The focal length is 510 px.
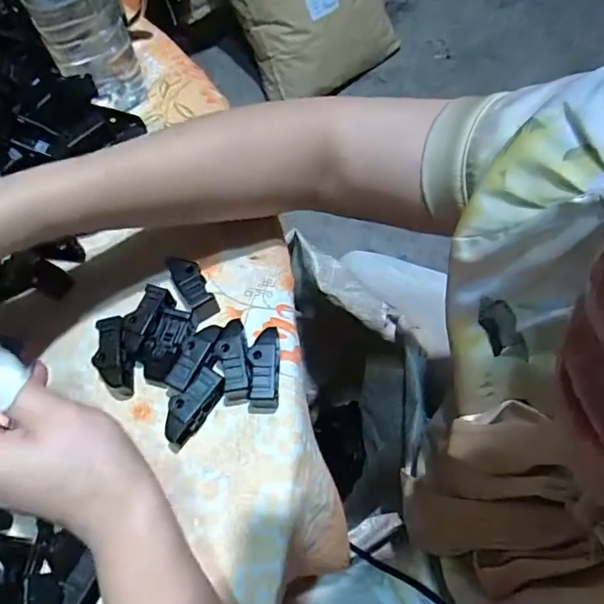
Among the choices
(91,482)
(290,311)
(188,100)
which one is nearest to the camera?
(91,482)

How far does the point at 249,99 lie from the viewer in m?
2.075

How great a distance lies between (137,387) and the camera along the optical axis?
341mm

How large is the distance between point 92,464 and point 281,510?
120 millimetres

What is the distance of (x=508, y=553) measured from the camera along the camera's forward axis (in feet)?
0.964

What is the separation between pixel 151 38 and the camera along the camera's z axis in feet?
1.681

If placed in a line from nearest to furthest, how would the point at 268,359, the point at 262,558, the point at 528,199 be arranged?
the point at 528,199 < the point at 262,558 < the point at 268,359

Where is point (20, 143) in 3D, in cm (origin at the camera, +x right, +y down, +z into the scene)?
(-21.8, -12.2, 39.8)

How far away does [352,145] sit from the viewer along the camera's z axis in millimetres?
332

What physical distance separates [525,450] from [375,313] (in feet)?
1.176

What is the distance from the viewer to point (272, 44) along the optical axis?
4.735 feet

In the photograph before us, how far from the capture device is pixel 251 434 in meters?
0.324

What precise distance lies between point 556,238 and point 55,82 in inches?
14.68

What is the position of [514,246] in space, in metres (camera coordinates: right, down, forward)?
(0.109, -0.029, 0.264)

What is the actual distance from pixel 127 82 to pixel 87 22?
0.217ft

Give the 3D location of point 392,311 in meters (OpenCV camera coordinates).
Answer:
(0.111, 0.011, 0.632)

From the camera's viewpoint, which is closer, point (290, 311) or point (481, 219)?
point (481, 219)

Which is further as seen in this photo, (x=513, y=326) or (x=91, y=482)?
(x=513, y=326)

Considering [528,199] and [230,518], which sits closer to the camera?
[528,199]

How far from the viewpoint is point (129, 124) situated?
17.01 inches

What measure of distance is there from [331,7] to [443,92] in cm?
57.9

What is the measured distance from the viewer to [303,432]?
33.0cm

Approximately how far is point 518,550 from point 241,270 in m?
0.248
